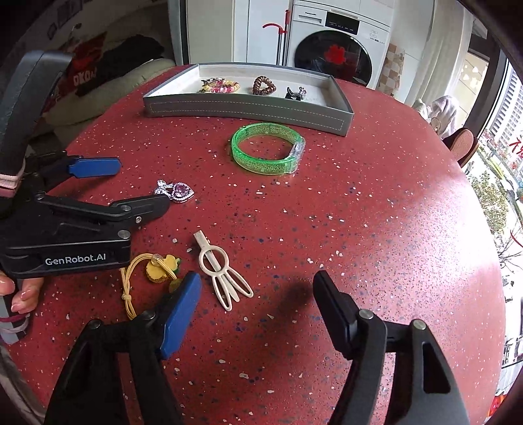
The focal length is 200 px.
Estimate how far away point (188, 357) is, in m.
0.097
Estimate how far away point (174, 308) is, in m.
0.074
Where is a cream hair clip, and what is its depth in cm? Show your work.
Pixel: (222, 271)
Endpoints: (196, 232), (239, 301)
Size in pixels = sqrt((239 - 196)**2 + (301 - 232)**2) = 81 px
Real size ~ 5.3 cm
Distance from the camera = focal length * real size / size in pixels = 200 * 5.3 / 81 = 13.1 cm
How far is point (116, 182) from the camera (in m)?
0.170
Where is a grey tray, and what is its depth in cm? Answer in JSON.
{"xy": [248, 110], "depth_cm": 22.2}
